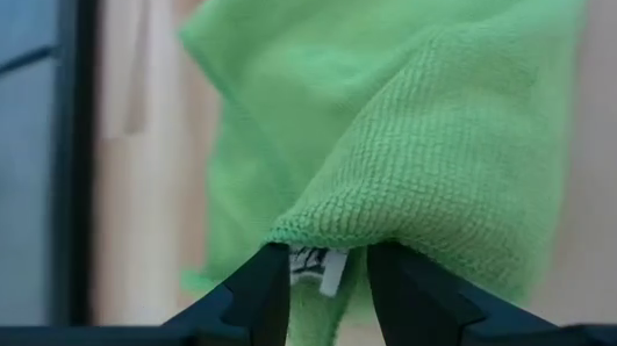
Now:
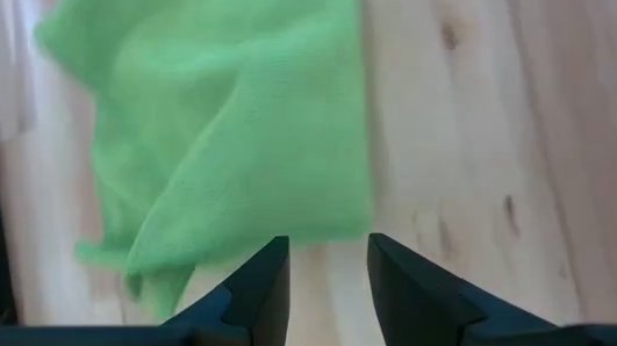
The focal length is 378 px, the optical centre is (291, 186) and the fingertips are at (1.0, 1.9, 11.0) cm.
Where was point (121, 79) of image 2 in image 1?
[258, 84]
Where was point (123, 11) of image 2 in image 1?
[280, 12]
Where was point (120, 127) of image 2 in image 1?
[246, 138]
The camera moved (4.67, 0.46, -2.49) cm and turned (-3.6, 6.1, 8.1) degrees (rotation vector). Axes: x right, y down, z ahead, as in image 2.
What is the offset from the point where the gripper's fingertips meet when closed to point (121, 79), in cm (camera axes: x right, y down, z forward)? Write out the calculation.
Same point in image 1: (258, 84)
Lens distortion: small
With the camera's turn undone = (258, 84) rotated by (3.6, -6.1, -8.1) degrees = (200, 65)
Disparity in x = 200 - 121 = 79 px
Pixels from centre = 200 - 291 = -91 px
Depth = (focal length * move right - pixels from centre * move ahead) / disparity = (378 * 4.67 - (-91) * (-2.49)) / 79 = (1765.26 - 226.59) / 79 = 1538.67 / 79 = 19.5 cm
Right of the camera: about -8.9 cm
Down from the camera: about -5.6 cm
From the fingertips = (right, down, depth) - fingertips = (-8.9, -5.6, 19.5) - (1.0, 1.9, 11.0) = (-9.9, -7.5, 8.5) cm
Would the fingertips close on that exact spot? no
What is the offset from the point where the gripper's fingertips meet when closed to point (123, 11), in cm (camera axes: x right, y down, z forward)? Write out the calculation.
Same point in image 1: (280, 12)
Lens distortion: small
With the camera's turn undone = (280, 12) rotated by (3.6, -6.1, -8.1) degrees = (211, -14)
Disparity in x = 211 - 123 = 88 px
Pixels from centre = 211 - 291 = -80 px
Depth = (focal length * move right - pixels from centre * move ahead) / disparity = (378 * 4.67 - (-80) * (-2.49)) / 88 = (1765.26 - 199.2) / 88 = 1566.06 / 88 = 17.8 cm
Right of the camera: about -8.0 cm
Down from the camera: about -8.4 cm
From the fingertips = (right, down, depth) - fingertips = (-8.0, -8.4, 17.8) - (1.0, 1.9, 11.0) = (-9.0, -10.3, 6.8) cm
Would the fingertips close on that exact spot? no
